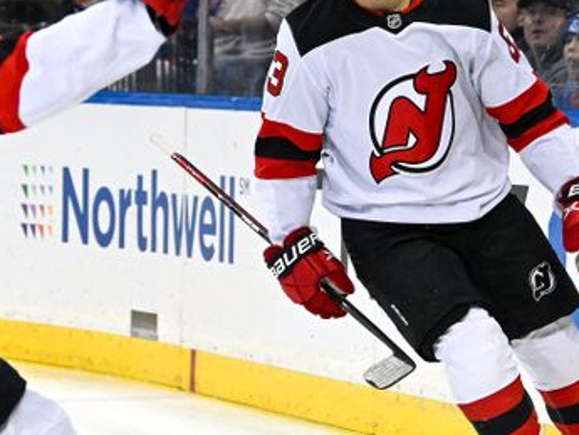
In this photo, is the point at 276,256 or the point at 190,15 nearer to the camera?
the point at 276,256

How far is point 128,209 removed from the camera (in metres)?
12.1

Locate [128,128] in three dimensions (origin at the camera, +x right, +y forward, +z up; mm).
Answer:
(-471, 12066, 260)

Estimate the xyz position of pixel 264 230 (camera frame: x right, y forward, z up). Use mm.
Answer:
(-48, 7926, -26)

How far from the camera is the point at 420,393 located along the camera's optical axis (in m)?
10.0

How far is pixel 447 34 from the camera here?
295 inches

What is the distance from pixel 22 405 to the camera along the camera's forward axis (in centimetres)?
577

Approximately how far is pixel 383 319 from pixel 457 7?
283cm

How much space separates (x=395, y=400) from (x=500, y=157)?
2.60 meters

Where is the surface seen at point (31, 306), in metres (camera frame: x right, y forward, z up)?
(-0.80, 12.83, -0.28)

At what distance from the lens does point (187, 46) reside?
41.0 ft

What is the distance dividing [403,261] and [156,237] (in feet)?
15.0

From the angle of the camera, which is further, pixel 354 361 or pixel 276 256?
pixel 354 361

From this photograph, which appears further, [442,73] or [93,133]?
[93,133]

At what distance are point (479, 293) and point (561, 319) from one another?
0.59ft

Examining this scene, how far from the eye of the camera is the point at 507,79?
7456mm

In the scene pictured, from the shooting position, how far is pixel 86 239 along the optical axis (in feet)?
40.8

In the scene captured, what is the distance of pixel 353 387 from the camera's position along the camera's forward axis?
1049 cm

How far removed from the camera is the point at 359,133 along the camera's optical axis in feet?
24.7

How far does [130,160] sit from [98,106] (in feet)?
0.92

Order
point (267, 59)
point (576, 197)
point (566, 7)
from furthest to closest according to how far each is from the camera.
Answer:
point (267, 59) → point (566, 7) → point (576, 197)

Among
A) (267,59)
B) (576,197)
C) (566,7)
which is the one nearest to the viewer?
(576,197)

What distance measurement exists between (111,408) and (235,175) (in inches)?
28.1
